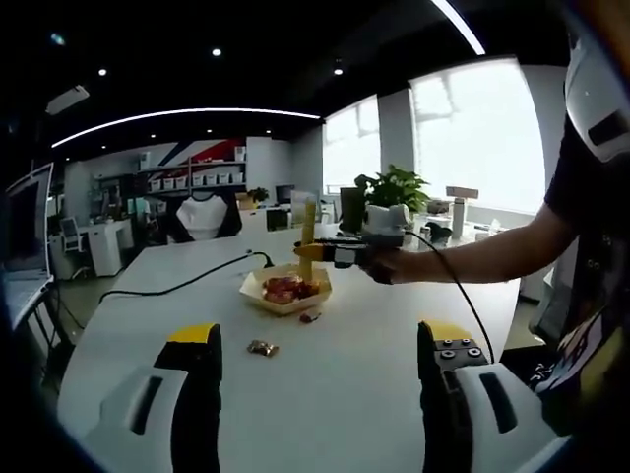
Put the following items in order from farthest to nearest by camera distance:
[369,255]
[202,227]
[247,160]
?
[247,160] → [202,227] → [369,255]

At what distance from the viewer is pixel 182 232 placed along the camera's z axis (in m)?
0.965

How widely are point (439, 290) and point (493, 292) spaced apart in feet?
0.531

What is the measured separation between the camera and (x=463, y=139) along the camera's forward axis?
179.1 cm

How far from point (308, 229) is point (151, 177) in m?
5.416

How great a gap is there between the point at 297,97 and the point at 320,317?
3.991 meters

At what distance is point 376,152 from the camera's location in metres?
3.012

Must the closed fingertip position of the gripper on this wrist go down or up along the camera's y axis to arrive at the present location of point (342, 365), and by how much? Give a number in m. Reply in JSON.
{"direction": "down", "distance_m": 0.128}

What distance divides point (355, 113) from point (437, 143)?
1722mm

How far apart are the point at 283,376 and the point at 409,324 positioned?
0.752ft

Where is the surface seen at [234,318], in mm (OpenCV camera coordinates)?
(-162, 158, 344)

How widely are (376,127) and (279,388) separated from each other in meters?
3.430

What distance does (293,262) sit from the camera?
0.671 m

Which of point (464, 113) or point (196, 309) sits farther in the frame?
point (464, 113)

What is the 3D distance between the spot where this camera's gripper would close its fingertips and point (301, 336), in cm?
21.7

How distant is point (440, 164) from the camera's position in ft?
7.007

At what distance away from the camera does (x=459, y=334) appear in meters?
0.078

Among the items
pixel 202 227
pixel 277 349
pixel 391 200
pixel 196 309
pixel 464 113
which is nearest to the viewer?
pixel 277 349

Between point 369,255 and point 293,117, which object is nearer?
point 369,255

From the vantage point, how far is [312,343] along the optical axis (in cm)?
29.0

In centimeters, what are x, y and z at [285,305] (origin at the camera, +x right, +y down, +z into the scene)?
(-6.2, 12.6, 34.9)

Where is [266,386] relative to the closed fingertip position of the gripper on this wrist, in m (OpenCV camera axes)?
(-0.065, 0.138, 0.075)

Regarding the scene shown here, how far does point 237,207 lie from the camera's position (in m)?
1.177

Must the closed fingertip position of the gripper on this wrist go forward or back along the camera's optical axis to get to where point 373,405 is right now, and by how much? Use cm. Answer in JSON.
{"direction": "forward", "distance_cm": 4.5}

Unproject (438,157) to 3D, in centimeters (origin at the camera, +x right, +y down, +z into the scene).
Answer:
(145.4, -95.4, 213.2)

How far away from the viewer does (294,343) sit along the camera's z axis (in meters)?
0.289

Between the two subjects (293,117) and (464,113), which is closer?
(464,113)
